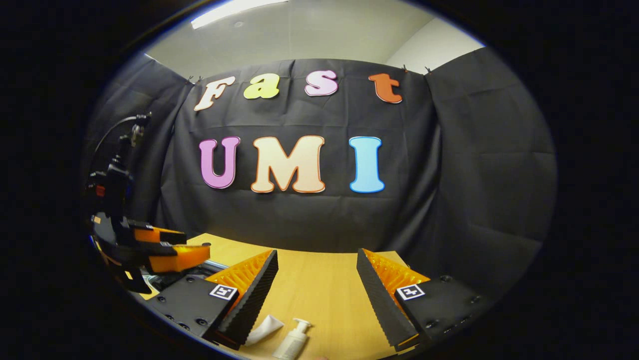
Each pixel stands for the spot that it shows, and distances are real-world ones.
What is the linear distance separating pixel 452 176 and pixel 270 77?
1335mm

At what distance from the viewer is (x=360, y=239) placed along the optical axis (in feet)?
2.528

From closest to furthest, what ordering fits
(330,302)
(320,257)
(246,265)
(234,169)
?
(246,265), (330,302), (320,257), (234,169)

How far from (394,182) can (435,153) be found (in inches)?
14.13

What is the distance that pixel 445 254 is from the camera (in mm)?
618

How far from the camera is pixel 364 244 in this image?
77.1cm

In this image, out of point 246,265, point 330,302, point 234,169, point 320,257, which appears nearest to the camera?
point 246,265

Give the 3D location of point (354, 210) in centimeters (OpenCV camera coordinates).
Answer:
(17.7, 14.8, 77.4)

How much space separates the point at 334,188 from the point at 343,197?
0.232 ft

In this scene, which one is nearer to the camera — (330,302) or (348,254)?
(330,302)

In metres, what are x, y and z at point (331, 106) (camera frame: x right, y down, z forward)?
(0.070, -0.507, 0.822)

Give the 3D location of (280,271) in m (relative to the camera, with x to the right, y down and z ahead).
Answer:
(-0.157, 0.401, 0.552)

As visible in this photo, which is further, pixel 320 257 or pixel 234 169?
pixel 234 169

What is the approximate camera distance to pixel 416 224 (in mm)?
783

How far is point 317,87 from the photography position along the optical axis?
0.832 meters

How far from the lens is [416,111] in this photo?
0.777 m

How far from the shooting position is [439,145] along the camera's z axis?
750mm

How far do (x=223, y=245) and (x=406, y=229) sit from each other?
102.6cm

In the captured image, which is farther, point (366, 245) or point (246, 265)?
point (366, 245)

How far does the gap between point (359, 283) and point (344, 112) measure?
3.062ft

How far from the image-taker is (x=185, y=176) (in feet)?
2.585

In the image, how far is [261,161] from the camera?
79.3 centimetres

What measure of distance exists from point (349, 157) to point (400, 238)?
1.946ft
